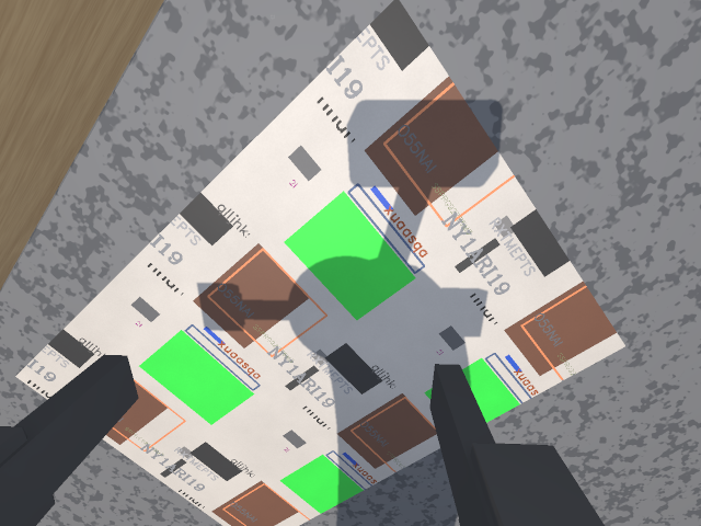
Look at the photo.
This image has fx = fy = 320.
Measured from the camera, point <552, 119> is 0.141 m away.
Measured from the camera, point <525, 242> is 0.160 m away.
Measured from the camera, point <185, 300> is 0.178 m away.
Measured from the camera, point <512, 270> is 0.165 m away.
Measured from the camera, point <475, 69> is 0.136 m away.
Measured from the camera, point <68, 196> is 0.160 m away.
